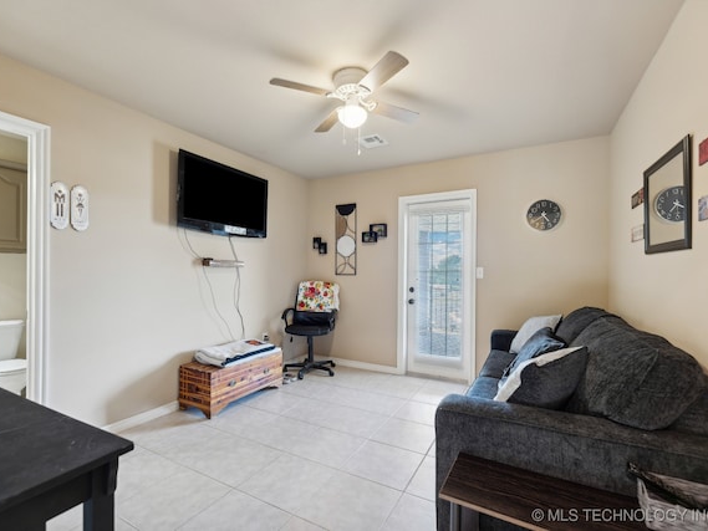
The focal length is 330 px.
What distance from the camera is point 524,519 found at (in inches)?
39.6

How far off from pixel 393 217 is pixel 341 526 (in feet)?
10.0

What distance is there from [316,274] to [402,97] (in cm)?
266

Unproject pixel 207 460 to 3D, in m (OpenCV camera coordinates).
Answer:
(-0.95, 1.27, 2.15)

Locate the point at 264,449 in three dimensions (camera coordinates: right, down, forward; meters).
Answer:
(-0.62, 1.27, 2.28)

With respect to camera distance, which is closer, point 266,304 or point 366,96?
point 366,96

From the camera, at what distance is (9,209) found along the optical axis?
3.03 meters

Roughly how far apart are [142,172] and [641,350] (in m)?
3.37

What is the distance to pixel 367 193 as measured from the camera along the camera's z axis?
4.14 metres

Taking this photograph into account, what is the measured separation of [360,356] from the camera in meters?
4.18

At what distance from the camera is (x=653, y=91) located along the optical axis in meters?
1.87

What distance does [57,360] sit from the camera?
2211 mm

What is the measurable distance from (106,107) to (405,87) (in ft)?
7.21

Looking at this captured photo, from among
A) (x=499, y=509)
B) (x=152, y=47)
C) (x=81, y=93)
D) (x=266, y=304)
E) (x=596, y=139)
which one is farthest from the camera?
(x=266, y=304)

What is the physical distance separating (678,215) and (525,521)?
1530 millimetres

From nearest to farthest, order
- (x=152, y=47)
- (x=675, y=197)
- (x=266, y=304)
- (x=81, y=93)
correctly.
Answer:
(x=675, y=197) → (x=152, y=47) → (x=81, y=93) → (x=266, y=304)

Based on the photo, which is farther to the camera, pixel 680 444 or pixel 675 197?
pixel 675 197

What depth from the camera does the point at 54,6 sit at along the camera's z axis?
1605mm

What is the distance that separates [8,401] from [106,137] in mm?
2072

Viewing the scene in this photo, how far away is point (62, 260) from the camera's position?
224 centimetres

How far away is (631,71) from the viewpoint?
2005 millimetres

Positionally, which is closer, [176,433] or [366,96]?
[366,96]

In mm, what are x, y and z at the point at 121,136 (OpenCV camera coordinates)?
(-1790, -998, 2563)
